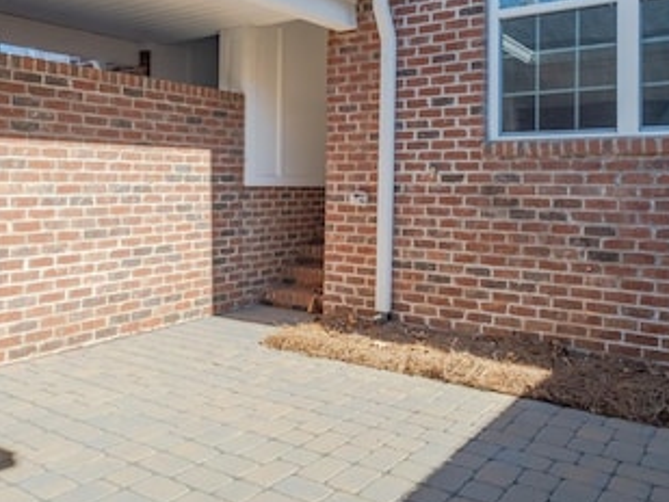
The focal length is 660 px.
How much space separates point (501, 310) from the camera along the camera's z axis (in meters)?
4.93

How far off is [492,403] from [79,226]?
3194 mm

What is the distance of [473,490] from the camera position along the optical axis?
2.89 m

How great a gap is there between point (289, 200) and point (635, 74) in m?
3.73

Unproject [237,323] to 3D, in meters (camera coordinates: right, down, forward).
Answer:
(-0.85, 0.61, 5.90)

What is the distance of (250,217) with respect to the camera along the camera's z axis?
6528mm

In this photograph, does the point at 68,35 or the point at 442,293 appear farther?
the point at 68,35

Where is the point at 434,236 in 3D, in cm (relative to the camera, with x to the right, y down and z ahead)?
(79, -13, 521)

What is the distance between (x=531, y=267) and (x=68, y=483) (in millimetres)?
3248

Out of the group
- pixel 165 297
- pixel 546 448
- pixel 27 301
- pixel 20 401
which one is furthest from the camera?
pixel 165 297

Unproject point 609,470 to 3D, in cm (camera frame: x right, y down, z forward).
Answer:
(124, 97, 308)

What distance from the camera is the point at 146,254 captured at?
551 centimetres

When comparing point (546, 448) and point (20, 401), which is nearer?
point (546, 448)

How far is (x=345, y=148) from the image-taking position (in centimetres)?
560

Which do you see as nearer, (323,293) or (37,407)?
(37,407)

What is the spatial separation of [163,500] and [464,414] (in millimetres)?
1727

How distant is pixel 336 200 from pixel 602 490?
3321mm

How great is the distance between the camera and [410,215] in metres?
5.31

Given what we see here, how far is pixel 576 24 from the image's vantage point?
449 centimetres

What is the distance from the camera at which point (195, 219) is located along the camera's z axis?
5949 mm

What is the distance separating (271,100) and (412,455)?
419 cm

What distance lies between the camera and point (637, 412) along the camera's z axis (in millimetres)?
3714

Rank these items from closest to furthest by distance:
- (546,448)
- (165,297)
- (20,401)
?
(546,448)
(20,401)
(165,297)
